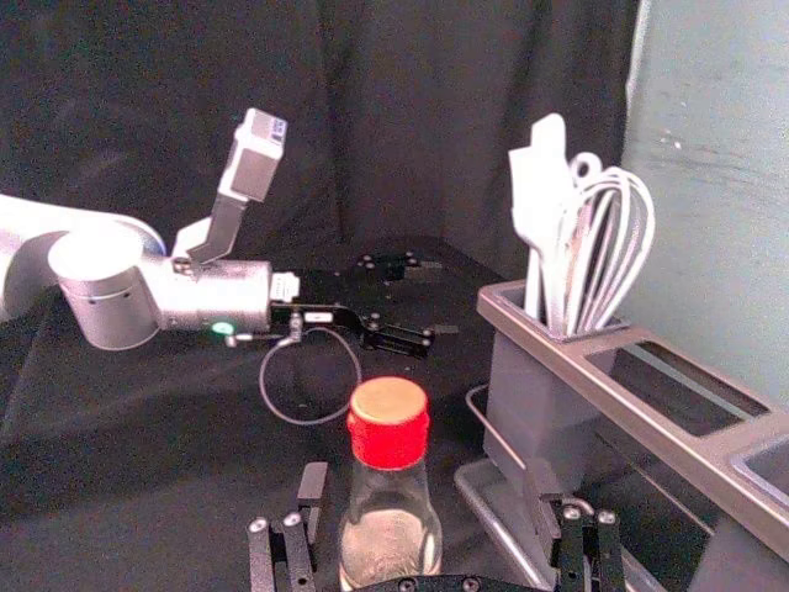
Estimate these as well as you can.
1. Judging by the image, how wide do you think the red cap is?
1.2 in.
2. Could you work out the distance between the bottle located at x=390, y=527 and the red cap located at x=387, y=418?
2.0 in.
